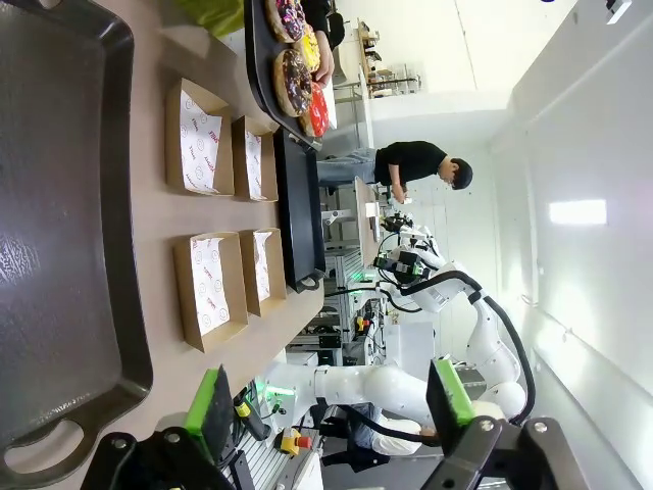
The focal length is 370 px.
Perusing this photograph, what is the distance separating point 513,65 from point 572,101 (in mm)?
1367

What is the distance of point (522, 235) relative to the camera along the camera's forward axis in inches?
143.83

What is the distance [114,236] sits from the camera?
31.0 centimetres

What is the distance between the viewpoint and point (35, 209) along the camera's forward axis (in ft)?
0.75

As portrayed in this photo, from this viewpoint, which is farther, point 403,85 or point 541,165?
point 403,85

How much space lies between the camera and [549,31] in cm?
274.3

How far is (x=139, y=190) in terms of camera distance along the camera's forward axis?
1.202ft

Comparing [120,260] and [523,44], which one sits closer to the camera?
[120,260]

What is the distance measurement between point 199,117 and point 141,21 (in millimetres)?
171

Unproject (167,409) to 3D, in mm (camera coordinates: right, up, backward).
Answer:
(-184, -185, -374)

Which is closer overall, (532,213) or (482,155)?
(532,213)

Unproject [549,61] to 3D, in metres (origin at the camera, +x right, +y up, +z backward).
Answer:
(1.997, 1.684, -2.584)

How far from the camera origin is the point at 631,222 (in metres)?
1.80

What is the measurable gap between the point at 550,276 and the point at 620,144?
154.8 centimetres

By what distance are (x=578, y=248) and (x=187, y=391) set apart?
3.06 metres

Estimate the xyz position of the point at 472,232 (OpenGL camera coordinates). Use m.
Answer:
(1.834, 0.221, -4.391)

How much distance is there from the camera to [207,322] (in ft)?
1.55

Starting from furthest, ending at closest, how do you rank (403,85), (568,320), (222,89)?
(403,85)
(568,320)
(222,89)

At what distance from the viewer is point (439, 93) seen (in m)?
3.96

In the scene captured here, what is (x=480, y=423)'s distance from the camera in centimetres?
8.7

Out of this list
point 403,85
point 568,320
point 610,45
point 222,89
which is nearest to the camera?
point 222,89

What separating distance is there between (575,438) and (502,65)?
3840mm

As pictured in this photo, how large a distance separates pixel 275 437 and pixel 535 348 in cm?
330.1
